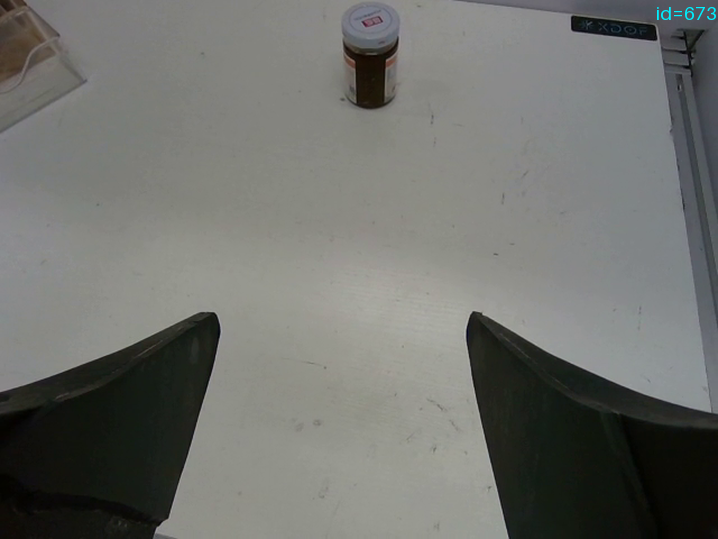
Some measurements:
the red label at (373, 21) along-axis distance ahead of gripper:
16.2in
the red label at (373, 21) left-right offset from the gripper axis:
0.7in right
